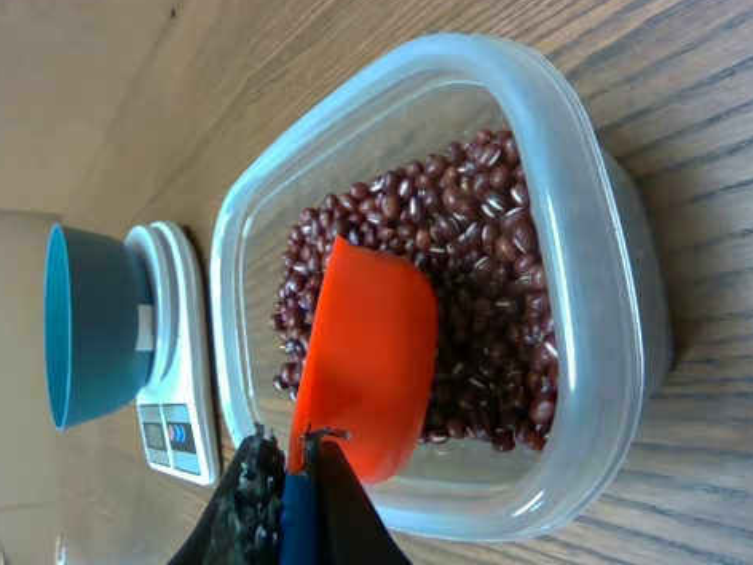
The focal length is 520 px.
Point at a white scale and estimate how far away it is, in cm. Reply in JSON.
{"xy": [174, 398], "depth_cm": 42.1}
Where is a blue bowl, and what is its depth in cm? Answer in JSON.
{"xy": [96, 276], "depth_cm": 37.7}
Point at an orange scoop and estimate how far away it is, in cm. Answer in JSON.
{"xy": [369, 366], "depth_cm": 12.3}
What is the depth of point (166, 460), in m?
0.46
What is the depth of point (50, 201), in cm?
104.8
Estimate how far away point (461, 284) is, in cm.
15.6
